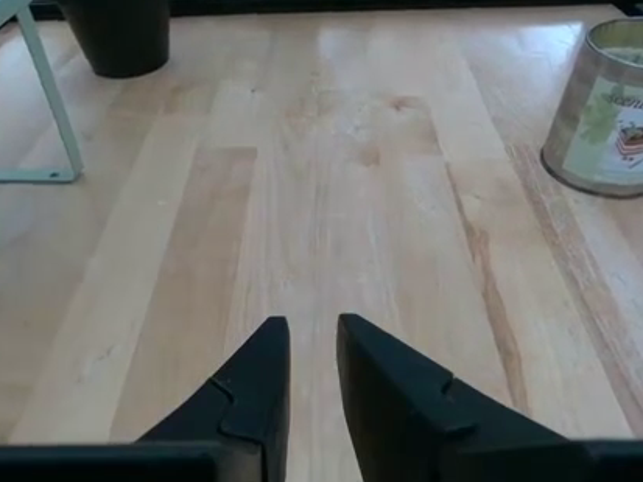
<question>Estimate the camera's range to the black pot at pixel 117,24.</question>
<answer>44.4 cm</answer>
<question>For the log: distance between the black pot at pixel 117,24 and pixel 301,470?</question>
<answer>41.6 cm</answer>
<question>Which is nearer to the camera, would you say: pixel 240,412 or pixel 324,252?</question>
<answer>pixel 240,412</answer>
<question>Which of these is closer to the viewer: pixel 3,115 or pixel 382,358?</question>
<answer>pixel 382,358</answer>
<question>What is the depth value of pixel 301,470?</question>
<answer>21.8 cm</answer>
